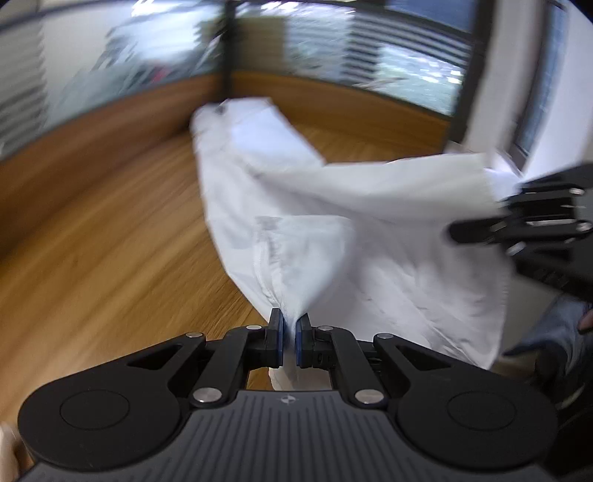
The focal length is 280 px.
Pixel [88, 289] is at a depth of 25.6 cm.
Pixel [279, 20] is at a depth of 54.7 cm.
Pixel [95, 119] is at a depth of 38.9 cm.
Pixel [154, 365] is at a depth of 7.4 cm.
